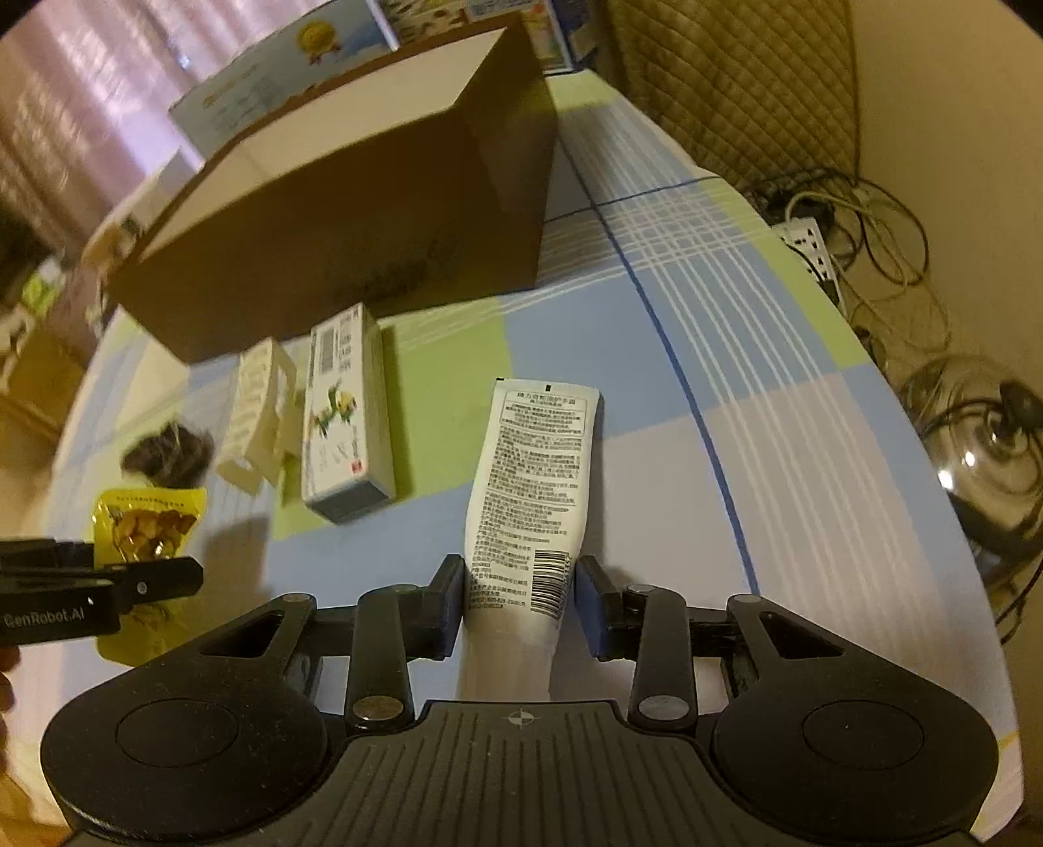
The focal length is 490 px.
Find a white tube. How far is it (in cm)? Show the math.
Position in the image: (528, 470)
Edge pixels: (464, 534), (581, 549)
Size in pixels = √((581 − 464)² + (549 − 534)²) = 118 px
Actual size ≈ 3.7 cm
Depth = focal length × actual size / size in pixels = 490 × 3.7 / 118 = 15.4 cm
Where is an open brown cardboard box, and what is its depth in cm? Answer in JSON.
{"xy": [339, 248], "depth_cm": 24.8}
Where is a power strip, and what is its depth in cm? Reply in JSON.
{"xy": [809, 242], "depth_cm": 51.5}
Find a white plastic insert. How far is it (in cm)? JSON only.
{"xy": [258, 411], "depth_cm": 23.0}
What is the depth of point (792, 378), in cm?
19.0
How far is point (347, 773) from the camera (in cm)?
4.4
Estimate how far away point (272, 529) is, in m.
0.244
